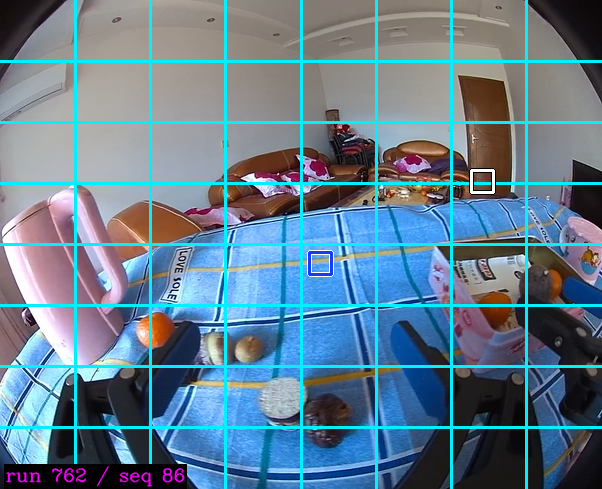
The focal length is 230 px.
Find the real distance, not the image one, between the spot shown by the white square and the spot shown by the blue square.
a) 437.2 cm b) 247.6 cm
a
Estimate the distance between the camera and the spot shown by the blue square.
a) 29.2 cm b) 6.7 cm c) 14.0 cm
a
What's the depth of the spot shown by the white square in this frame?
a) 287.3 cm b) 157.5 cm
a
